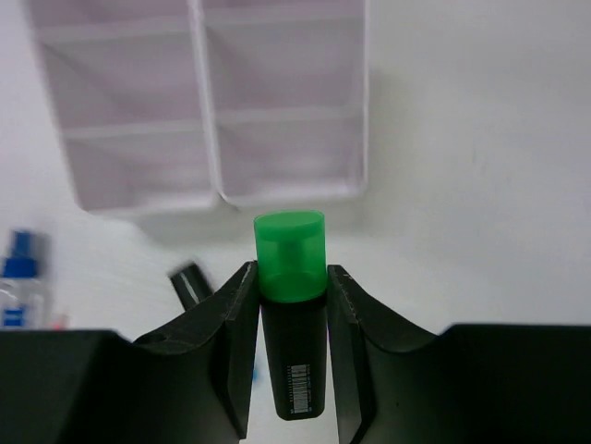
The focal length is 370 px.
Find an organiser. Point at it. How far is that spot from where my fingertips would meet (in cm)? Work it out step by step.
Where the fingertips would meet: pixel (292, 271), depth ≈ 14.9 cm
Organiser: pixel (187, 102), depth ≈ 26.2 cm
Forward = object depth − fingertip depth = 26.2 − 14.9 = 11.3 cm
Right of the fingertips ≈ -7.6 cm
Down from the fingertips ≈ -10.6 cm
Total distance = √(forward² + right² + down²) = √(11.3² + (-7.6)² + (-10.6)²) = 17.3 cm
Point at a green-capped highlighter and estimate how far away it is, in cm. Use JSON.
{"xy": [290, 236], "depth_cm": 12.5}
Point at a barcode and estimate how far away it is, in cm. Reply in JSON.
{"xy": [298, 374], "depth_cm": 13.5}
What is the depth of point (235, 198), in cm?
25.0
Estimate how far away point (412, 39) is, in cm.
32.9
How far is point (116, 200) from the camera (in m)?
0.266
